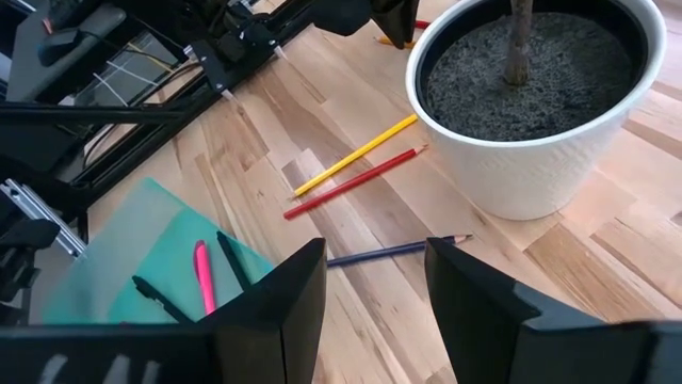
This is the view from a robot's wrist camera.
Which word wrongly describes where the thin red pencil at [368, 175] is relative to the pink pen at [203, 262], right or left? left
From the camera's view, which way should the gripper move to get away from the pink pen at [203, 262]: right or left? right
